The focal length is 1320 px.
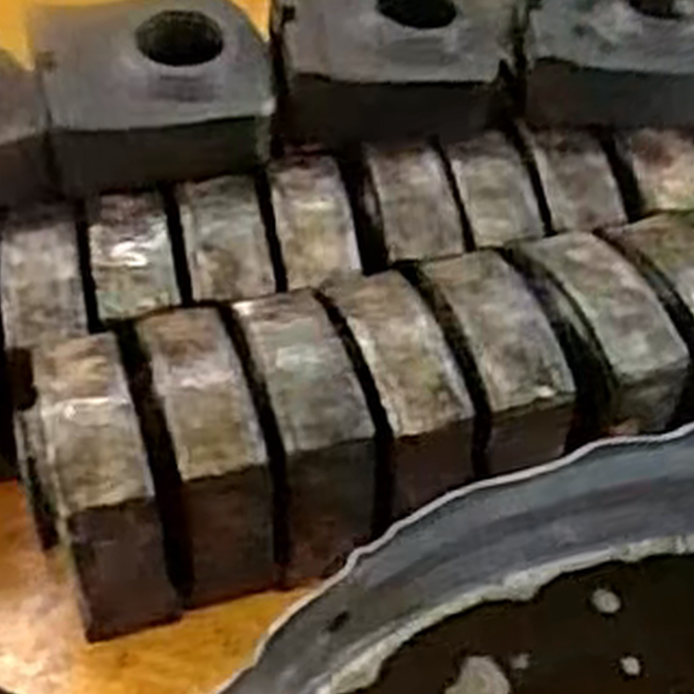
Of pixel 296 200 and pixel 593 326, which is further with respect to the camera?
pixel 296 200

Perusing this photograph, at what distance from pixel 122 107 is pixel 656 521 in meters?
0.582

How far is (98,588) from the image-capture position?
3.239ft

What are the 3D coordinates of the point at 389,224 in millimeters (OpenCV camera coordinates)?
(35, -100, 1081)

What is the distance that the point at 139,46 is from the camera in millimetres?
1082

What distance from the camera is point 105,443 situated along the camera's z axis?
2.968ft

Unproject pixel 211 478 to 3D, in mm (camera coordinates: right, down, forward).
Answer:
(-94, 91, 916)

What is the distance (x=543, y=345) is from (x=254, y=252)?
24.4 centimetres

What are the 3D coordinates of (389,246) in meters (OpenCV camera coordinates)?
(0.034, -0.082, 1.072)

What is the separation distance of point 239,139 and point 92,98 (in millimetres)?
126

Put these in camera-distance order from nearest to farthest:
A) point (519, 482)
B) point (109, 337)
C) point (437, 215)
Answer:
point (519, 482) < point (109, 337) < point (437, 215)

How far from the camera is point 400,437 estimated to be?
0.937 m

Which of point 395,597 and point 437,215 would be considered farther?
point 437,215

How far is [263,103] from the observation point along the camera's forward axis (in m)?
1.063

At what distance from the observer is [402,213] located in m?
1.083

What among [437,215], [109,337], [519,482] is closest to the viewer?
[519,482]

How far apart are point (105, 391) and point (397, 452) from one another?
0.693 feet

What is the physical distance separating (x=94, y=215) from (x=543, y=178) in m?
0.376

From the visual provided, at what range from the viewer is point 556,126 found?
1132 mm

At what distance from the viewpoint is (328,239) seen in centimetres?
106.1

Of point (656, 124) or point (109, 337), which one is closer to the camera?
point (109, 337)

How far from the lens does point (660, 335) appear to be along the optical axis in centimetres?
97.8

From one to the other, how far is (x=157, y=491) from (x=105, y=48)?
375mm
